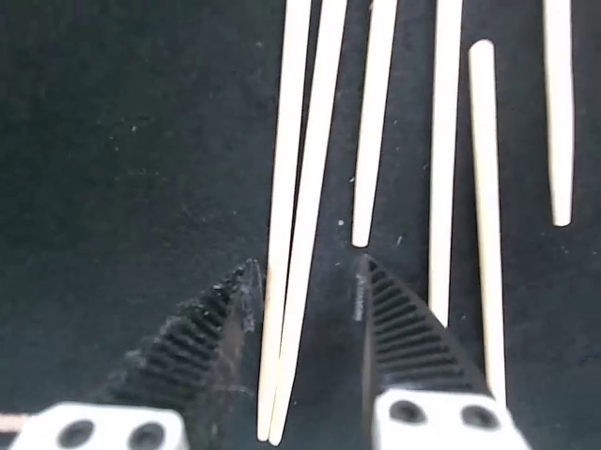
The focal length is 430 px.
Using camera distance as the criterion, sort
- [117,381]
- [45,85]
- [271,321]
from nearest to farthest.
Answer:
[117,381] < [45,85] < [271,321]

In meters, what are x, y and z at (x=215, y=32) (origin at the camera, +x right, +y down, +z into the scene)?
(-0.021, -0.049, 0.113)

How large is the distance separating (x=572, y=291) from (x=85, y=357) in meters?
0.163

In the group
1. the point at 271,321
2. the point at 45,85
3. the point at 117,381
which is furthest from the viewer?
the point at 271,321

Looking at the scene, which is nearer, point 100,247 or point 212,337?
point 212,337

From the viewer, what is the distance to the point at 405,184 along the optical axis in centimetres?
13.0

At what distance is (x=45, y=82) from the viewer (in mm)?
112

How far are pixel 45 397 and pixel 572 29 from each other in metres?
0.196

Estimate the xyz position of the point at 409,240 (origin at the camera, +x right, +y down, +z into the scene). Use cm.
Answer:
(3.6, 0.7, 13.6)

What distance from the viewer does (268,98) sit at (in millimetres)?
119

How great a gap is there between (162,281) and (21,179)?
4.8 cm

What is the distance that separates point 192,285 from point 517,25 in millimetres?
121

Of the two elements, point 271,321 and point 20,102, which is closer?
point 20,102

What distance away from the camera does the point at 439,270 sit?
0.138 metres

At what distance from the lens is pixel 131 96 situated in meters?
0.115

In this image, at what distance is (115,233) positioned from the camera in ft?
0.411

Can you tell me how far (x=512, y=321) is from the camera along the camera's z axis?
14.9 centimetres

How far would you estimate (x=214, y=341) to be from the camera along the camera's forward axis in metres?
0.098

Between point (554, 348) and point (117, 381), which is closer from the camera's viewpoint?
point (117, 381)

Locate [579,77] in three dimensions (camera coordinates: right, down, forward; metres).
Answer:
(0.084, -0.042, 0.127)

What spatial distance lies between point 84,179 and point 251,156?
0.047 meters

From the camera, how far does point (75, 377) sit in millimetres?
137

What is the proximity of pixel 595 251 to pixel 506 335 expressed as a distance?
0.041 m
